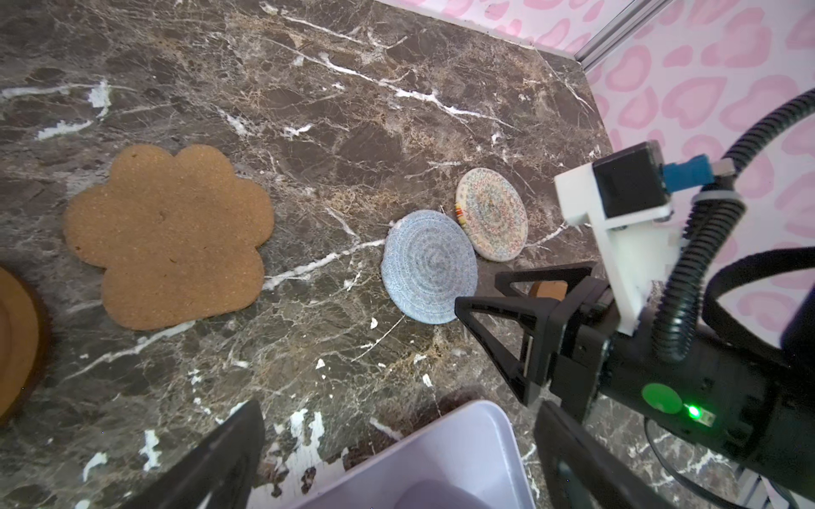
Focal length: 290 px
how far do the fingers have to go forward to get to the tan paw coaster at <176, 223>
I'd say 12.5 centimetres.
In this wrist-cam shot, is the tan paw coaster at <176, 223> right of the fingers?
no
